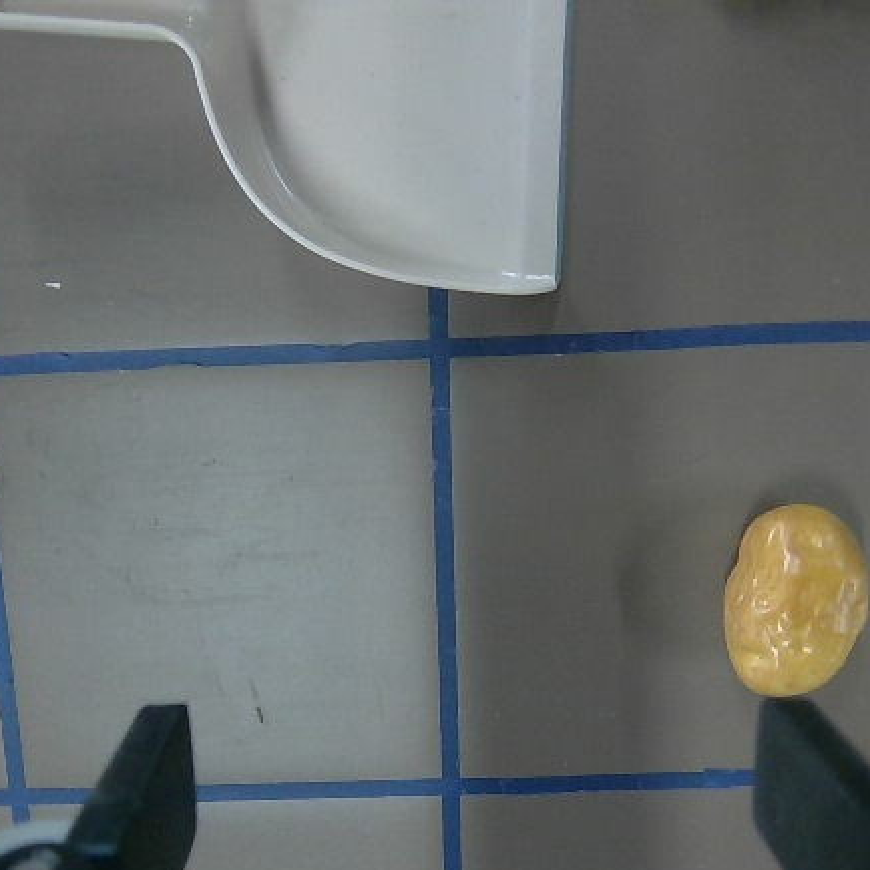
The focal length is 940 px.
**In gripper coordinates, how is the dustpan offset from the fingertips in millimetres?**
28 mm left, 143 mm up, 327 mm forward

